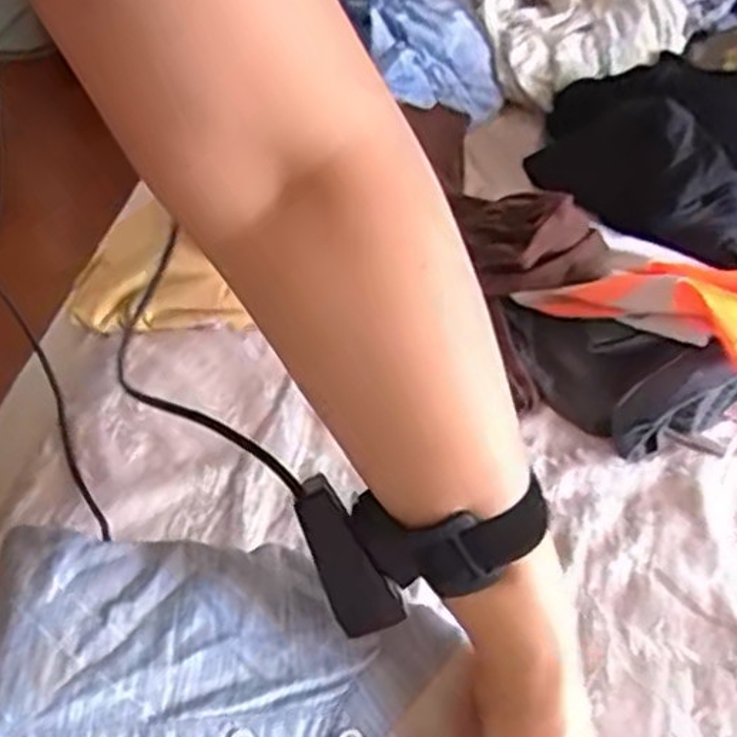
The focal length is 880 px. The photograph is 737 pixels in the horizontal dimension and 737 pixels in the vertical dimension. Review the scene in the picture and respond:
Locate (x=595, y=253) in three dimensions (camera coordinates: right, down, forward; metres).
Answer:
(0.166, -0.082, 0.681)

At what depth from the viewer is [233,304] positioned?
67.0 cm

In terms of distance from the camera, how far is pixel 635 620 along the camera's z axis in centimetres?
56.8

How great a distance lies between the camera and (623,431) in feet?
2.143

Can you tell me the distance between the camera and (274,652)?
0.382 meters

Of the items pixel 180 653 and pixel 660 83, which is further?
pixel 660 83

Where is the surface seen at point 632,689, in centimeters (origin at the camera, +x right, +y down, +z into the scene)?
(16.5, 20.2, 54.3)

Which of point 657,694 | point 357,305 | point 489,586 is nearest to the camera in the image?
point 357,305

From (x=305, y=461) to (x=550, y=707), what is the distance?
293 millimetres

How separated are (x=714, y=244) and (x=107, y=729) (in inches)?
23.63

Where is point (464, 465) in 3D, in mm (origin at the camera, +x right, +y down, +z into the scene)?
(35, 37, 329)

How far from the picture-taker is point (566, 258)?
0.674 metres

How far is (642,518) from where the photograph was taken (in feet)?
2.040

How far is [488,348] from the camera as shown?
33.7 cm

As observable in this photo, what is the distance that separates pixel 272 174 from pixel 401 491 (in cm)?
12.6

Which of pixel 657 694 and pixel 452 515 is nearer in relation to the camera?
pixel 452 515

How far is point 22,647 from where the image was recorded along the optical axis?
353mm

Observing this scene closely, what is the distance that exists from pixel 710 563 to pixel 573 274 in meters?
0.228

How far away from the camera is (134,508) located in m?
0.561

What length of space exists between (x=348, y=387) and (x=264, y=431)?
0.310 m

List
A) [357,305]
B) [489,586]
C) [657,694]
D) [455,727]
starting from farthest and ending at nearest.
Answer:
[657,694], [455,727], [489,586], [357,305]

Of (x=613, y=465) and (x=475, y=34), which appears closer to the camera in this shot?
(x=613, y=465)

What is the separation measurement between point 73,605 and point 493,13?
2.481 ft
